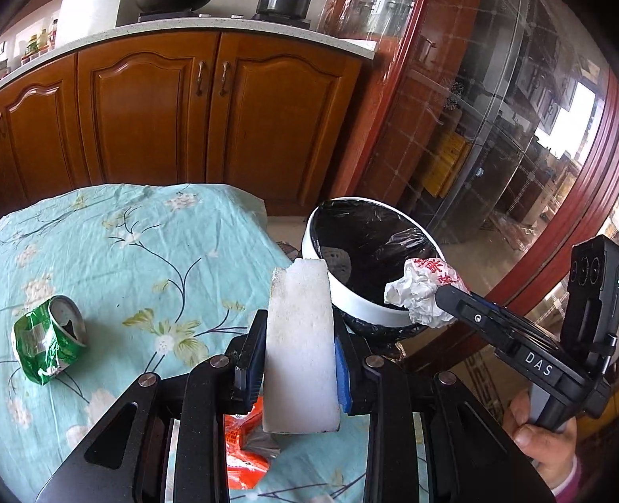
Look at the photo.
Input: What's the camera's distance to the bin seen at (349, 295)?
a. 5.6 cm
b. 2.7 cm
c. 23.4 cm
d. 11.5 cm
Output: c.
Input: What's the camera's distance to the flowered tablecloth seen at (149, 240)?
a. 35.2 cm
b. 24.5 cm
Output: b.
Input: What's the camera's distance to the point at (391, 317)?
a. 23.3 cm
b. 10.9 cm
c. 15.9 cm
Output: a.
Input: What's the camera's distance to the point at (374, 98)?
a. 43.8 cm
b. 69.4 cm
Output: b.
